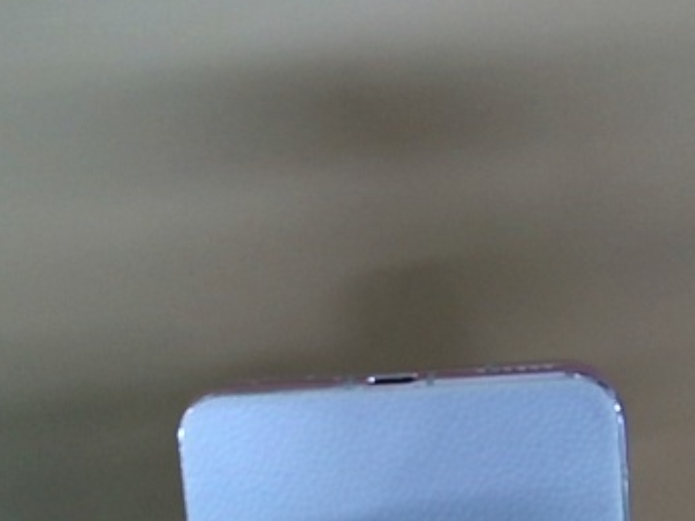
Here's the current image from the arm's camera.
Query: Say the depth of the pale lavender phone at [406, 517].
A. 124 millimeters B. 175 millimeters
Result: A.
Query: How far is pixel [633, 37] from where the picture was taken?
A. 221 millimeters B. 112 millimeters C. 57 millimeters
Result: A.
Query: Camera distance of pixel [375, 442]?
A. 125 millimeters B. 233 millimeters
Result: A.
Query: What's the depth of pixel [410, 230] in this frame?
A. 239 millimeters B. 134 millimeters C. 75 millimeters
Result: A.
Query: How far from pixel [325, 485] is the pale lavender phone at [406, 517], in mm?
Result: 14 millimeters
